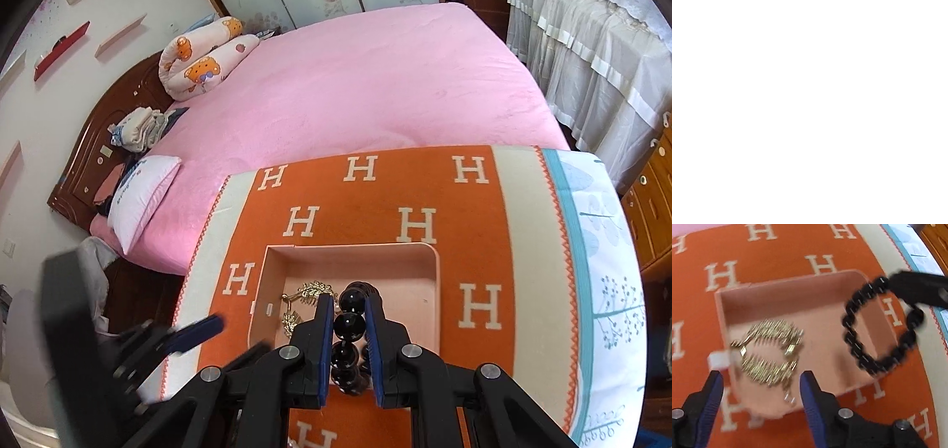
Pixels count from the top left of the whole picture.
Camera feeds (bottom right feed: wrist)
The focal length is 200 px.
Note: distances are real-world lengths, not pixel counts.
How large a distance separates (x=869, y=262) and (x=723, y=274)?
0.24 meters

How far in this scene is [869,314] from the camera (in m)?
0.25

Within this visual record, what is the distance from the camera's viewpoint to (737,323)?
21.9 cm

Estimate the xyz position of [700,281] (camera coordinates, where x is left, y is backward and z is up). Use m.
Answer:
(0.145, -0.235, 0.074)

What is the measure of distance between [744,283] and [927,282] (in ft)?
0.72

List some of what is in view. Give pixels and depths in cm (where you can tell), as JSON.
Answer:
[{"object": "pink open box", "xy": [731, 298], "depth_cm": 19.6}, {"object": "gold spiky bracelet", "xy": [769, 352]}, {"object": "black bead bracelet", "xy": [881, 328]}]

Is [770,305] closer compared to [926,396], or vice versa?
[770,305]

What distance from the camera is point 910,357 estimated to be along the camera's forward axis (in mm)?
267

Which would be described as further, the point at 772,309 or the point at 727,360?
the point at 772,309

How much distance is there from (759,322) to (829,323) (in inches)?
3.41

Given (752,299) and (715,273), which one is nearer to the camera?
(752,299)

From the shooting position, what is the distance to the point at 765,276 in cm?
25.9

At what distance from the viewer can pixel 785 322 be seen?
0.765 ft

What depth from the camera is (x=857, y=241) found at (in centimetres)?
33.3

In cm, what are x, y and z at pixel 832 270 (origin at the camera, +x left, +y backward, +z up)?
(-3.6, -29.0, 9.7)

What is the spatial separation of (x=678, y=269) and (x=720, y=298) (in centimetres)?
12.4

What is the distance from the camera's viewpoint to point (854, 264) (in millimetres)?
307

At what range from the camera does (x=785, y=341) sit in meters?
0.23
